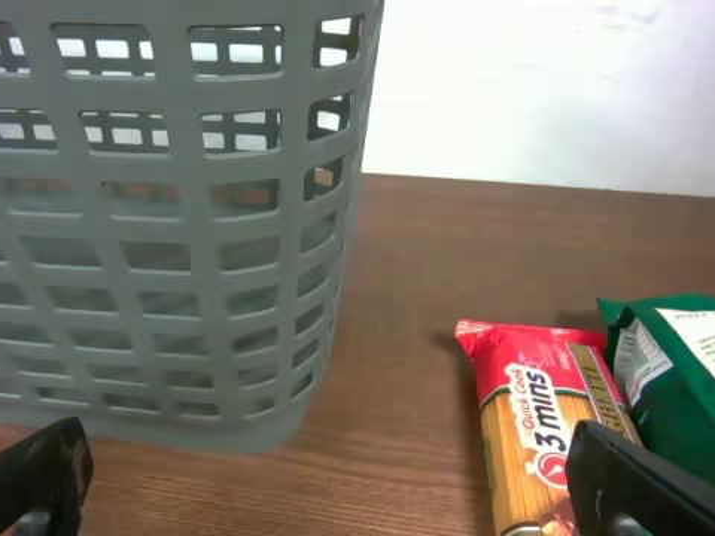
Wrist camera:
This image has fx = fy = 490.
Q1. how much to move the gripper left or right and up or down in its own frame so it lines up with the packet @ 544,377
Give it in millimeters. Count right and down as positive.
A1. (120, 98)

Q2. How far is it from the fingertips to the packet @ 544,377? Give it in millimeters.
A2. 215

